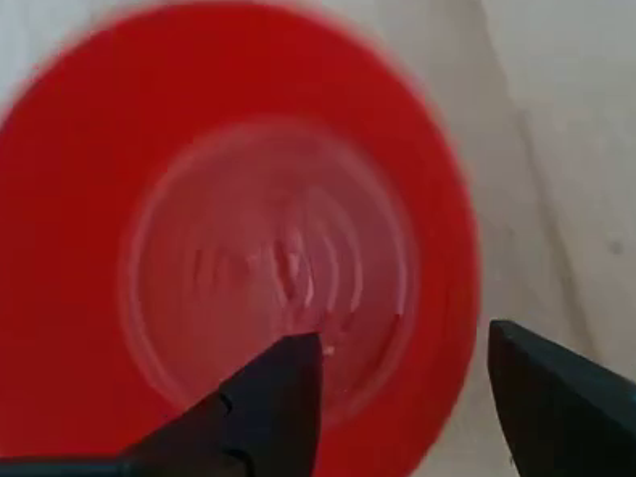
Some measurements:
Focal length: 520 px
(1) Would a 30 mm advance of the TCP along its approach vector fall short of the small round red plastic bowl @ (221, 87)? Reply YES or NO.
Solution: YES
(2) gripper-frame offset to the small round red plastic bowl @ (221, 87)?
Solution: In the end effector's own frame, reaching the small round red plastic bowl @ (221, 87) takes a move of 46 mm to the left, 48 mm up and 51 mm forward.
